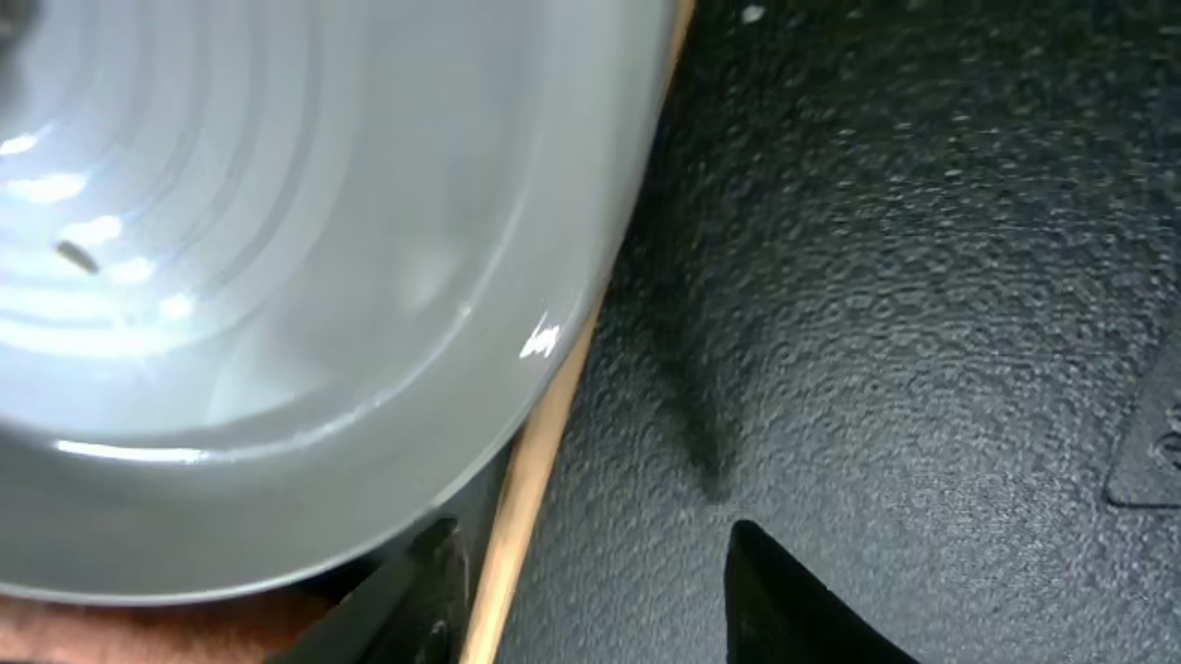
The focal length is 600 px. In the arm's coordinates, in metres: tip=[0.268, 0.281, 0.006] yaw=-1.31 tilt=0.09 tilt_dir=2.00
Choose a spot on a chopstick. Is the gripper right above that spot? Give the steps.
Chopstick: at (552, 425)
Where the gripper would land: (592, 485)
Gap right in the picture ≈ -0.006 m
Gap up in the picture ≈ 0.015 m
Picture right, in the arm's axes = (cos(yaw), sin(yaw)) = (cos(-1.31), sin(-1.31)) = (0.258, -0.966)
Picture up, in the arm's axes = (-sin(yaw), cos(yaw)) = (0.966, 0.258)
Move = gap right * picture right + gap up * picture up = -0.006 * (0.258, -0.966) + 0.015 * (0.966, 0.258) = (0.013, 0.010) m
Goal = tip + move = (0.268, 0.281) + (0.013, 0.010) = (0.281, 0.291) m
Distance to move = sqrt(0.013^2 + 0.010^2) = 0.016 m
Lined up (within 0.02 m)? 0.016 < 0.02, so yes
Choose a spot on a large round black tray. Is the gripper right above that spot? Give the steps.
Large round black tray: at (886, 277)
Where the gripper would land: (592, 485)
Gap right in the picture ≈ 0.042 m
Gap up in the picture ≈ 0.043 m
Picture right, in the arm's axes = (cos(yaw), sin(yaw)) = (cos(-1.31), sin(-1.31)) = (0.258, -0.966)
Picture up, in the arm's axes = (-sin(yaw), cos(yaw)) = (0.966, 0.258)
Move = gap right * picture right + gap up * picture up = 0.042 * (0.258, -0.966) + 0.043 * (0.966, 0.258) = (0.052, -0.029) m
Goal = tip + move = (0.268, 0.281) + (0.052, -0.029) = (0.320, 0.252) m
Distance to move = sqrt(0.052^2 + (-0.029)^2) = 0.060 m
Lined up (within 0.02 m)? 0.060 >= 0.02, so no
